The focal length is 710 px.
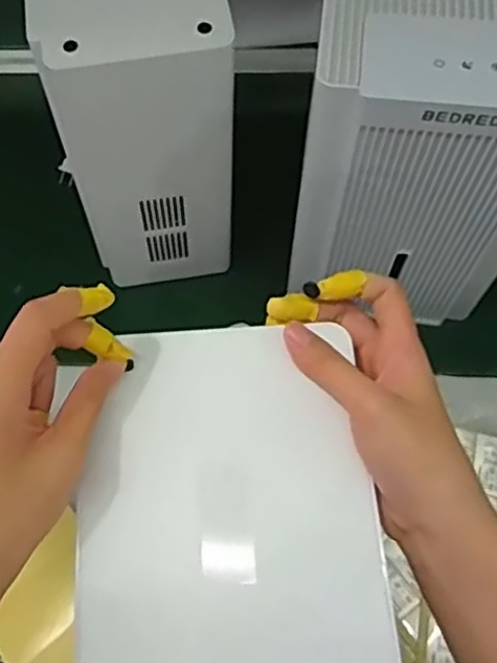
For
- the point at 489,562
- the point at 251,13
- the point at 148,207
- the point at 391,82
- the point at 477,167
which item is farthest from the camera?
the point at 251,13

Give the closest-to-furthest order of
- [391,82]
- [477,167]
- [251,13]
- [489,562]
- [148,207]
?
1. [489,562]
2. [391,82]
3. [477,167]
4. [148,207]
5. [251,13]

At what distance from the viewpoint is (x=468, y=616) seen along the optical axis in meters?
0.339

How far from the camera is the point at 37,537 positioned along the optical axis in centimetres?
31.6

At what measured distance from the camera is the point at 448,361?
93.2cm

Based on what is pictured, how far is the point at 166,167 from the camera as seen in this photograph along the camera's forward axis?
1.976 ft

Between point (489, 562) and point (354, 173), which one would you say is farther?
point (354, 173)

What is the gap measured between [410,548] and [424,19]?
0.336 metres

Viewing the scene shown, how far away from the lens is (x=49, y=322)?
0.306 m

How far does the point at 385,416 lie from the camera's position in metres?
0.339

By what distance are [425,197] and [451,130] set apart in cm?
9.0

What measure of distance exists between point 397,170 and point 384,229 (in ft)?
0.290

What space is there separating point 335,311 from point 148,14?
0.256 m

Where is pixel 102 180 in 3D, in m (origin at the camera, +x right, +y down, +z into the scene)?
(-0.143, -0.147, 0.672)

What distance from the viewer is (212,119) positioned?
1.798 feet

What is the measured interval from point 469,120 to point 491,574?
0.927 feet

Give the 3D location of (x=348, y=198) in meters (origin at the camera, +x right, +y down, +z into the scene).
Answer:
(0.080, -0.108, 0.571)

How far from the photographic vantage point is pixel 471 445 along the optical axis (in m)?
0.709

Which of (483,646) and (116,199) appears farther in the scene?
(116,199)

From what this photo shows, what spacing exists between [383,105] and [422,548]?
0.274 m

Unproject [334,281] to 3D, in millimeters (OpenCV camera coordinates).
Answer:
(46, -28, 386)

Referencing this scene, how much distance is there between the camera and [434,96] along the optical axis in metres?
0.458

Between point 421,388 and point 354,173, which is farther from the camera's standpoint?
point 354,173
